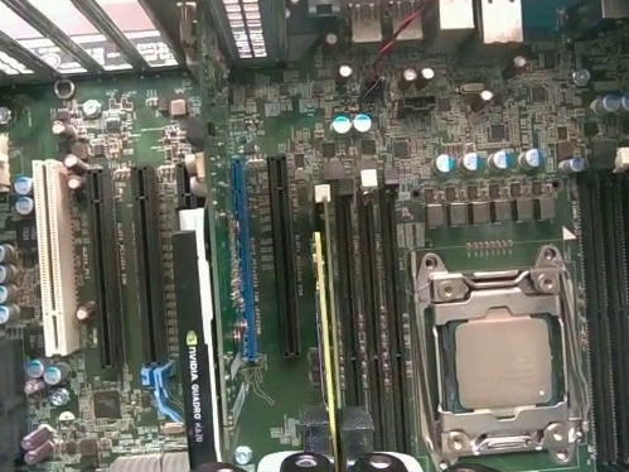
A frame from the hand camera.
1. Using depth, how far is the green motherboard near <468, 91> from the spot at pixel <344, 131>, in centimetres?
6.1
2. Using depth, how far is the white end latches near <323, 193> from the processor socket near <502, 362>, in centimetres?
11.2
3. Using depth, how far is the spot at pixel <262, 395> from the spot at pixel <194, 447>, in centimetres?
7.1
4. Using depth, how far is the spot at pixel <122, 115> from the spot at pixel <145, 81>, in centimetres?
1.9
